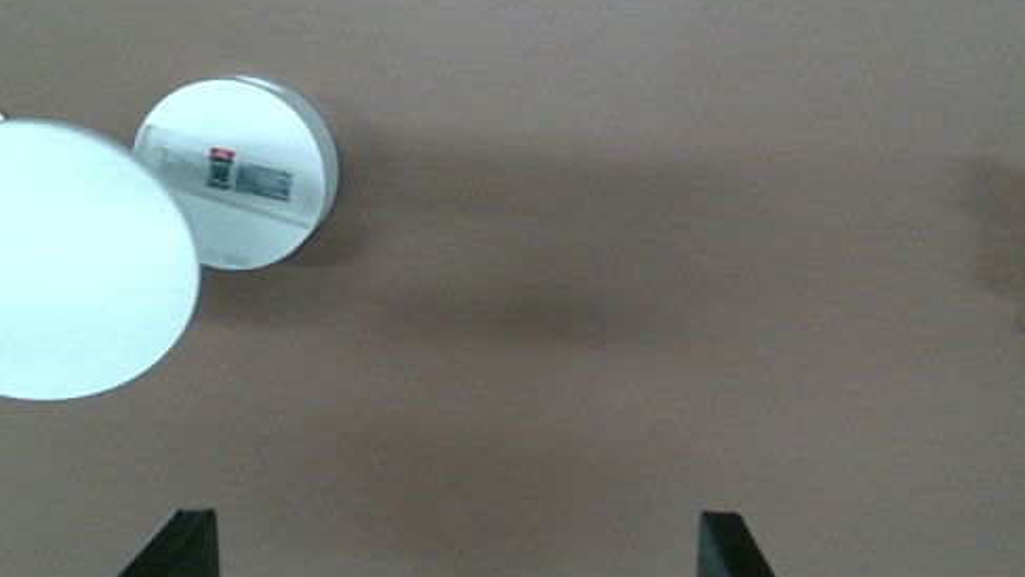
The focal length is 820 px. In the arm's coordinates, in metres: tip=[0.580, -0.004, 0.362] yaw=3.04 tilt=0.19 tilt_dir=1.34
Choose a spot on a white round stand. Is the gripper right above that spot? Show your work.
White round stand: pixel (240, 148)
Where the gripper would land: (508, 159)
Offset right in the picture ≈ -0.161 m
Offset up in the picture ≈ 0.016 m
Picture right, in the arm's axes = (cos(yaw), sin(yaw)) = (cos(3.04), sin(3.04)) = (-0.995, 0.101)
Picture up, in the arm's axes = (-sin(yaw), cos(yaw)) = (-0.101, -0.995)
Move = offset right × picture right + offset up × picture up = -0.161 × (-0.995, 0.101) + 0.016 × (-0.101, -0.995) = (0.159, -0.032) m
Target = tip + move = (0.580, -0.004) + (0.159, -0.032) = (0.739, -0.036) m
Distance to move = √(0.159² + (-0.032)²) = 0.162 m
Lined up (within 0.02 m)? 0.162 ≥ 0.02, so no
